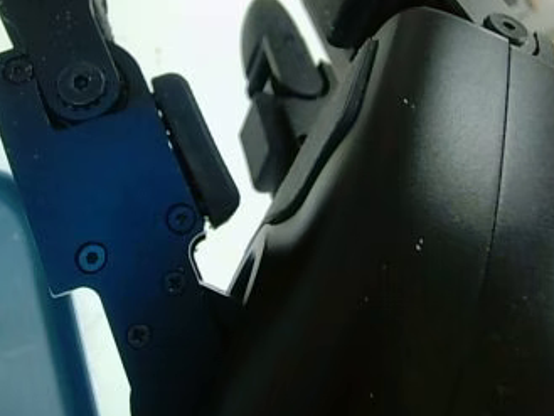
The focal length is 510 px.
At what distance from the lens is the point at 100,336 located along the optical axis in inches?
9.77

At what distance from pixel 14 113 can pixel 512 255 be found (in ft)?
0.24

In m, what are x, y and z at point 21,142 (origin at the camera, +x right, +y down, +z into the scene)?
(-0.039, -0.010, 0.073)

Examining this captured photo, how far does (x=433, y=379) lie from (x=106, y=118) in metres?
0.06

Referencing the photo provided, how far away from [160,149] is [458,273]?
45mm

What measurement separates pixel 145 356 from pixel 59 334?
0.17 m

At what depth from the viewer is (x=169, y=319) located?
0.07 meters

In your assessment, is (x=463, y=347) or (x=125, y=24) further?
(x=125, y=24)

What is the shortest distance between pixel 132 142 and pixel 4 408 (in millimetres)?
175

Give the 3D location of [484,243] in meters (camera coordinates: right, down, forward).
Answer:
(0.026, 0.004, 0.066)

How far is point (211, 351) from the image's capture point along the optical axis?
75 millimetres

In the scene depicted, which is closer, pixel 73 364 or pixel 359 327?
pixel 359 327

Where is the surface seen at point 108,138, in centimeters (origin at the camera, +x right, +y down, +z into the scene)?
(-2.6, -1.0, 7.5)

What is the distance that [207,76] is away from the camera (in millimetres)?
351

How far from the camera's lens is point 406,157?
65 millimetres

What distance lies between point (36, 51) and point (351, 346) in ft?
0.20

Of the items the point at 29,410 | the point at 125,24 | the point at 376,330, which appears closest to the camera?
the point at 376,330

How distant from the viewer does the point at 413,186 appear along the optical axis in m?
0.07

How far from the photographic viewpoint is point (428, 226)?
0.06 meters

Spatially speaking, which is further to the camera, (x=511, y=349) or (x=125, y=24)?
(x=125, y=24)

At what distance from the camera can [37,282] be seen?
8.69 inches

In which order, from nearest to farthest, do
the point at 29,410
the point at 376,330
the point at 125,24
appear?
the point at 376,330
the point at 29,410
the point at 125,24

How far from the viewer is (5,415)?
20.4 centimetres
